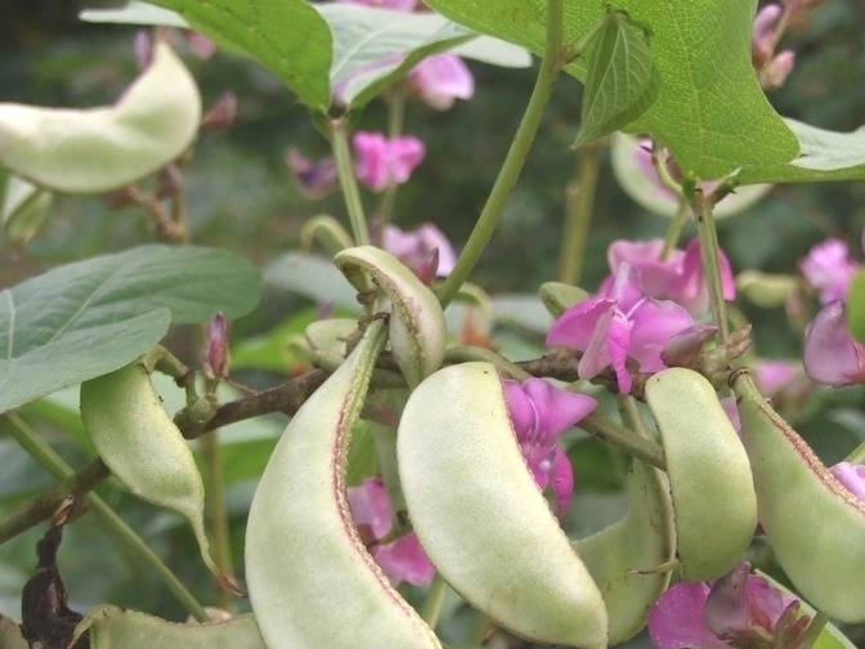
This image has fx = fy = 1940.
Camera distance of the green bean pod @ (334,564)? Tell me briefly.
313 mm from the camera.
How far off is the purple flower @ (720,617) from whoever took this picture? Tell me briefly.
About 353 mm.
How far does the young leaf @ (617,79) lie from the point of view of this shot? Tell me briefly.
It's about 352 mm away.
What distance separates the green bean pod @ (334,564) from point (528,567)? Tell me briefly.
Approximately 31 mm.
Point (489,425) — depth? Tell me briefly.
Maybe 326 mm.
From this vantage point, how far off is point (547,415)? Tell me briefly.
353 mm.
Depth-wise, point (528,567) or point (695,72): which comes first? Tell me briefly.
point (528,567)
